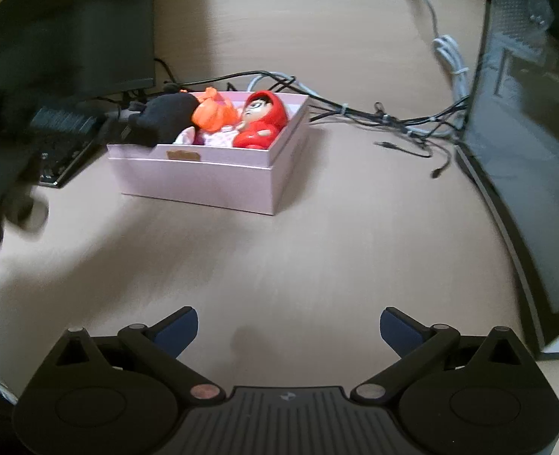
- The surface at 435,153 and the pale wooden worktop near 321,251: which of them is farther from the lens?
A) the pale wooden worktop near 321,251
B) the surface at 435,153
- B
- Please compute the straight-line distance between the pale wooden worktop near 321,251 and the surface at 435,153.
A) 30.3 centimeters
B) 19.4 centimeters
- A
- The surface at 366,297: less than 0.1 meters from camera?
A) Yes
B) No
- B
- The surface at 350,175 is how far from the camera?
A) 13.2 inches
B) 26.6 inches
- A
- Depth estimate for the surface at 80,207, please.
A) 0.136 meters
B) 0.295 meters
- B
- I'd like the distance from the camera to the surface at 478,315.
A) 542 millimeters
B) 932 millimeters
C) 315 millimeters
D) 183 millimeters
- D
